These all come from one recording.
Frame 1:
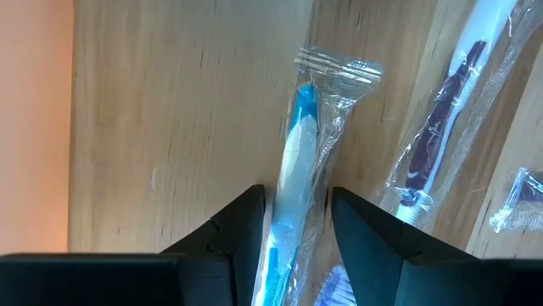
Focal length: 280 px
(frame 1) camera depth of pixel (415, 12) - 0.084 metres.
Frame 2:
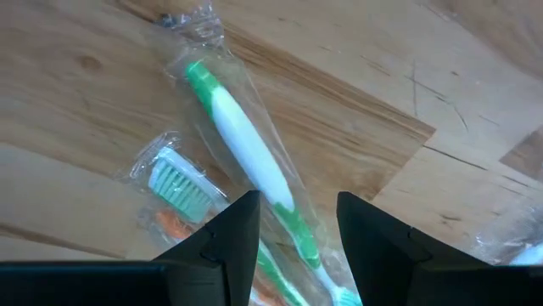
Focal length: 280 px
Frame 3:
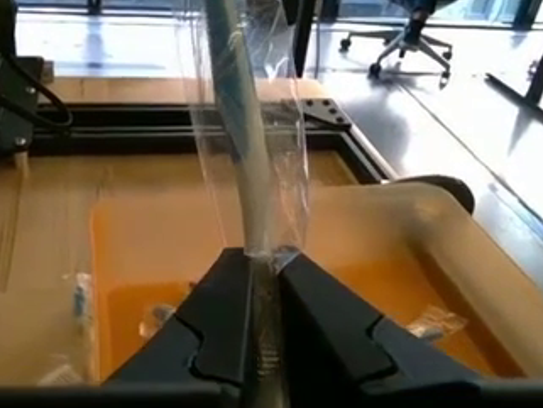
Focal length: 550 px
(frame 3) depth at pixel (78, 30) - 3.002 metres.
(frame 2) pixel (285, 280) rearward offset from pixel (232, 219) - 0.072 metres.
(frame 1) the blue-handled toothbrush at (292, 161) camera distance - 0.095 metres.
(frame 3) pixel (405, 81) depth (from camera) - 3.138 metres.
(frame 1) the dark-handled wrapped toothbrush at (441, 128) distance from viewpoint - 0.092 metres.
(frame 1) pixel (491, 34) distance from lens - 0.088 metres.
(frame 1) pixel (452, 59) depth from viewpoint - 0.088 metres.
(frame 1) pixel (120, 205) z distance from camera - 0.097 metres.
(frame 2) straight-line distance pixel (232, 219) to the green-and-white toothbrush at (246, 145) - 0.030 metres.
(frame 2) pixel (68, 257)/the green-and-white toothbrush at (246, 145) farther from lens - Pixel (68, 257).
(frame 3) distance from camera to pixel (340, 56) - 3.303 metres.
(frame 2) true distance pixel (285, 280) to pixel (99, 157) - 0.108 metres.
